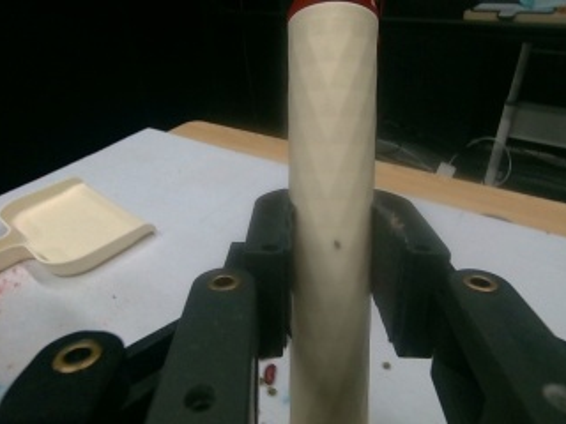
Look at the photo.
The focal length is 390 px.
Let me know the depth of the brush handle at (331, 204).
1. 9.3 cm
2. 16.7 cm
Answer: 1.
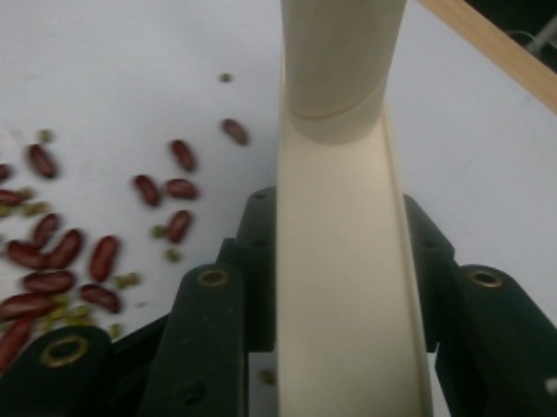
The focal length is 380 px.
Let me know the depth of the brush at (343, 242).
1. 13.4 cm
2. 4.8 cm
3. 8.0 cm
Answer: 3.
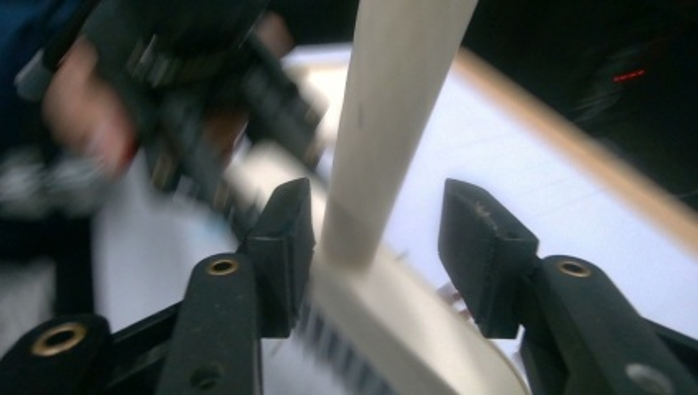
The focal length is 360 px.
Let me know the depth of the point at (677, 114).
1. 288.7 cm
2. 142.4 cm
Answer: 2.
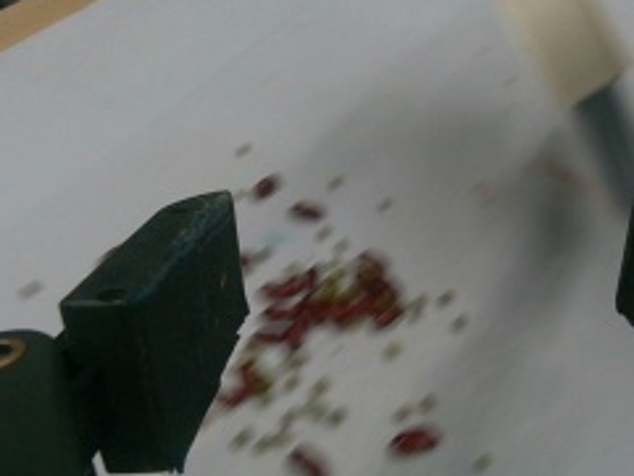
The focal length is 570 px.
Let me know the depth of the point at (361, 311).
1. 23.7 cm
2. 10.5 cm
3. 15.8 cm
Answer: 1.
